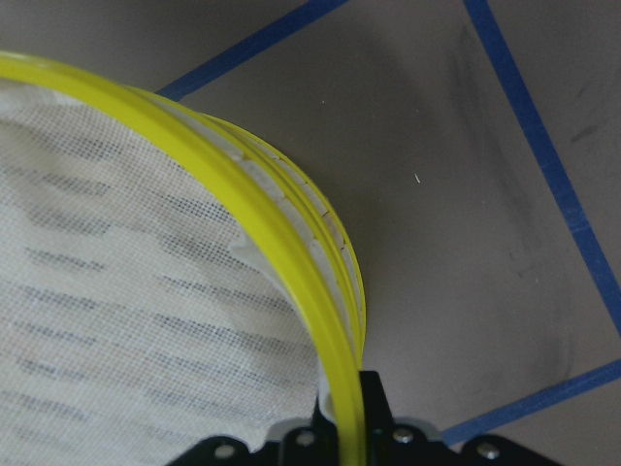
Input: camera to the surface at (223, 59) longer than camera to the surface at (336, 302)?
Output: yes
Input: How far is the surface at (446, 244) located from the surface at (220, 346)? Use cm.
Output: 13.0cm
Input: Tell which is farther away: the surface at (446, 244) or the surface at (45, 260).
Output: the surface at (446, 244)
